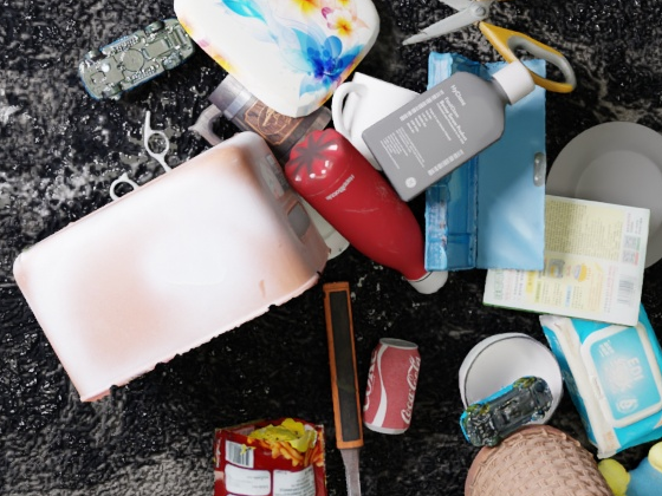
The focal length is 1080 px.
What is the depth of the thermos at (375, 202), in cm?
113.3
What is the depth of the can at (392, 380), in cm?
119.8
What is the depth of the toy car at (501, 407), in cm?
116.6
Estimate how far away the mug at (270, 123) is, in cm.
113.3
